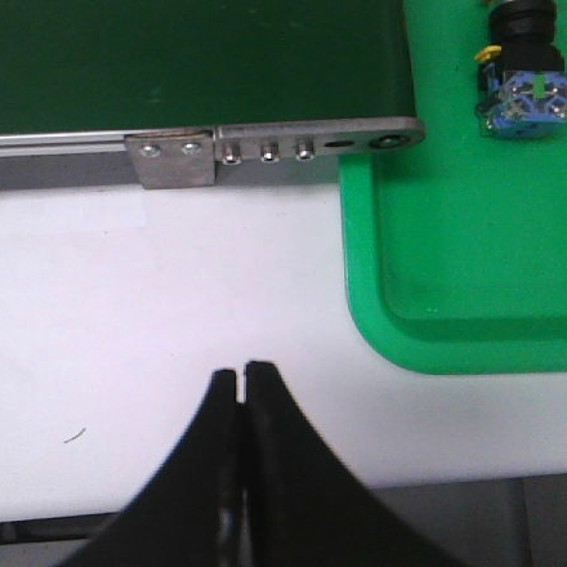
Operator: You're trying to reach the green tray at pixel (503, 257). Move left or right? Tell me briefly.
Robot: The green tray at pixel (503, 257) is positioned to the gripper's right.
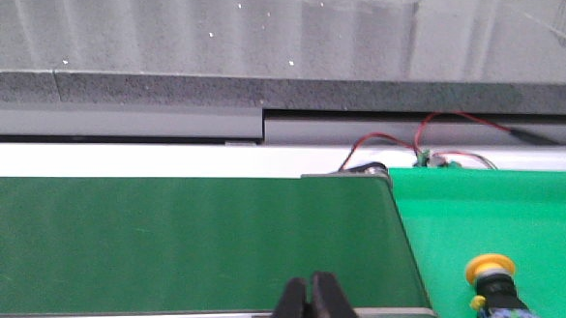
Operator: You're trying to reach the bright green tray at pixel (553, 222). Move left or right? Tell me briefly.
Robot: The bright green tray at pixel (553, 222) is positioned to the gripper's right.
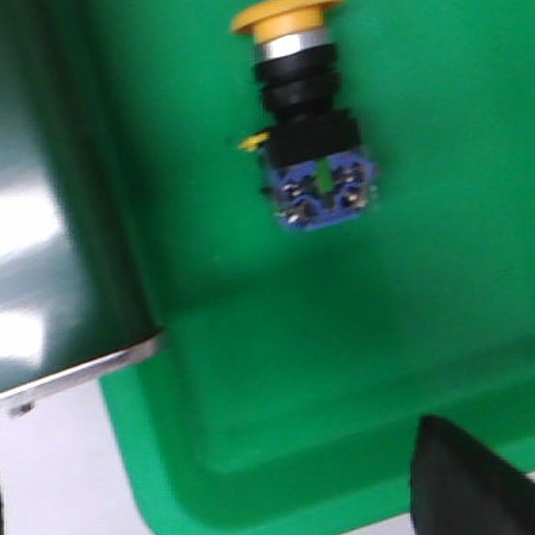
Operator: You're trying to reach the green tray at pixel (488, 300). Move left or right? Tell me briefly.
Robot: The green tray at pixel (488, 300) is positioned to the gripper's right.
